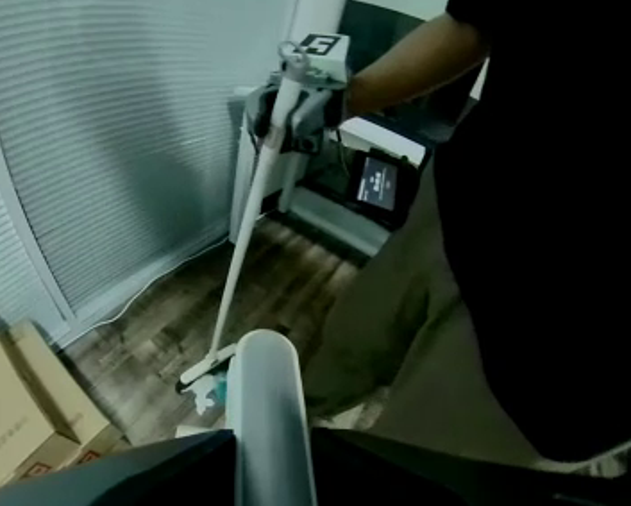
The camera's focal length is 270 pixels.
1. Estimate the true distance between the point at <79, 238> and the point at <302, 335>.
1) 53.3 centimetres 2) 143.9 centimetres 3) 32.4 centimetres 4) 87.6 centimetres
4
2. what is distance of the point at <79, 238> to the camera
1) 63.2 centimetres 2) 138.7 centimetres 3) 28.8 centimetres 4) 304.7 centimetres
1
3. Straight-line distance, the point at <338, 290> to the point at <308, 172>?
1) 29.2 centimetres 2) 53.0 centimetres 3) 96.0 centimetres
3
4. The point at <338, 290>: more than 250 centimetres from the lens or not?
1) No 2) Yes
1
5. Is the point at <31, 286> nearer the camera than the point at <151, 181> is?
1) No 2) Yes
2
6. Depth to the point at <77, 251>, please.
1) 13.4 centimetres 2) 6.2 centimetres 3) 63.9 centimetres 4) 29.3 centimetres
3
